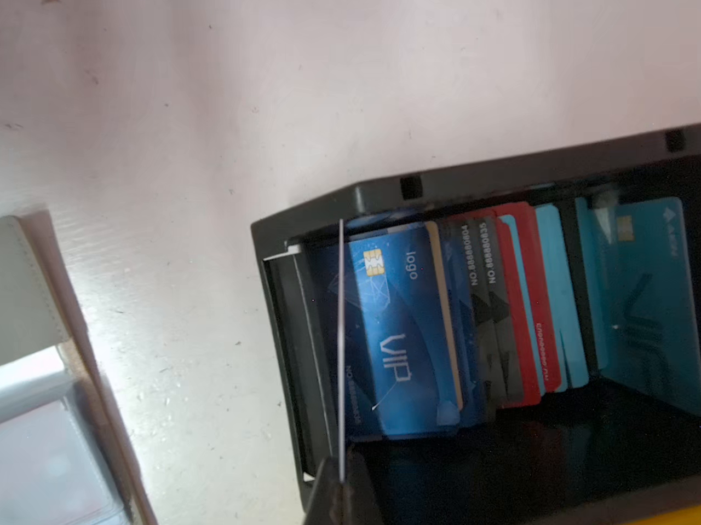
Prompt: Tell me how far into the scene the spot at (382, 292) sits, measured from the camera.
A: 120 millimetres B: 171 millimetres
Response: B

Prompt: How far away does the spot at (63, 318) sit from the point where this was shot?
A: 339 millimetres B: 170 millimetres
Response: B

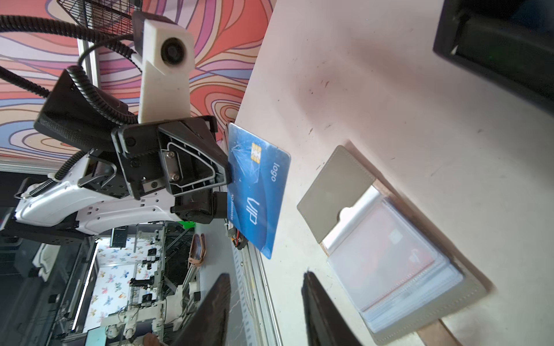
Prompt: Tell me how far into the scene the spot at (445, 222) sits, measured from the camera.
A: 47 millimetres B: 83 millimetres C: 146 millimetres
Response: C

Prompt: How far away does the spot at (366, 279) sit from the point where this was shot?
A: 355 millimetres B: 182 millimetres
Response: B

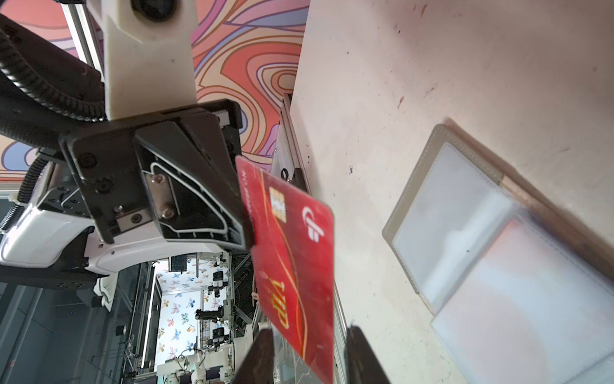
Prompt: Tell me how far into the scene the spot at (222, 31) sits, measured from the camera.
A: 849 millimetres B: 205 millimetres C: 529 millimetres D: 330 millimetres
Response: C

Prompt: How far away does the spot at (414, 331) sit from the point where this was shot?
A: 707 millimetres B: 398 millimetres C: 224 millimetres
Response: C

